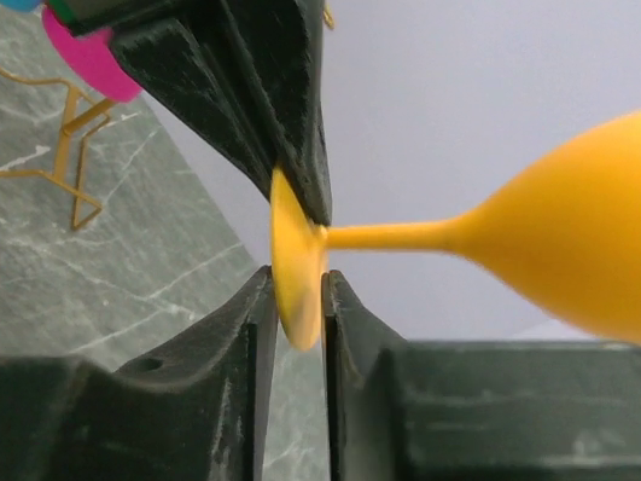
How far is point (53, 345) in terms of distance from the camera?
41.3 centimetres

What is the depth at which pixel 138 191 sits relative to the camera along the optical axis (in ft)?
2.06

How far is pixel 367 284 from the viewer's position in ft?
2.82

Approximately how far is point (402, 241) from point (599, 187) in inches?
2.34

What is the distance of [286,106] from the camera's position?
12.1 cm

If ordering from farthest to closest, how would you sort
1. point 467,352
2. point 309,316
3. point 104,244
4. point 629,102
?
point 629,102 > point 104,244 > point 309,316 > point 467,352

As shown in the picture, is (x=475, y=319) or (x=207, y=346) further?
(x=475, y=319)

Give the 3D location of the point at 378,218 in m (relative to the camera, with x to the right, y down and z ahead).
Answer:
(0.098, -0.038, 0.807)

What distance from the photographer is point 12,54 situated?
51.9 centimetres

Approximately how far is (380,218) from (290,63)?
0.70 m

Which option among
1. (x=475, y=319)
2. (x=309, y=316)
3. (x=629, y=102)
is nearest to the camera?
(x=309, y=316)

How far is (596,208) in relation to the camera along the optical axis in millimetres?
125

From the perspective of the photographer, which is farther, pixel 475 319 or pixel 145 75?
pixel 475 319

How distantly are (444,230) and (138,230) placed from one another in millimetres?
512

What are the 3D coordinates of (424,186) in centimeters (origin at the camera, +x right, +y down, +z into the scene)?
(17.0, -8.8, 77.6)

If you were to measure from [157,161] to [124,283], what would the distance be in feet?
0.81

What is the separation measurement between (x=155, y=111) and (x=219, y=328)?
0.75m

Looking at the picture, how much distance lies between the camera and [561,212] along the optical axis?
131 millimetres

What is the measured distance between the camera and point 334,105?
0.74 meters

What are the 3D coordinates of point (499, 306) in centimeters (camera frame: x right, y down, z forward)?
(31.6, 11.6, 84.5)

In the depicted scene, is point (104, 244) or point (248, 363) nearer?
point (248, 363)

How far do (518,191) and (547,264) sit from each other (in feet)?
0.08

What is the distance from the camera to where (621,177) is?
124 mm
